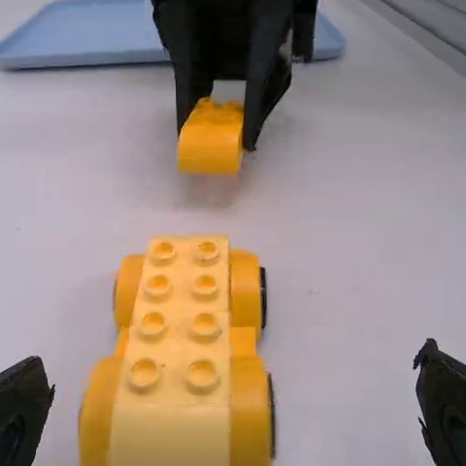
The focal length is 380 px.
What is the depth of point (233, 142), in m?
0.195
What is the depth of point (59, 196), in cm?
23.6
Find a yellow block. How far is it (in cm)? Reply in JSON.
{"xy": [210, 149], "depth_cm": 19.7}
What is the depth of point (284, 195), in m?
0.235
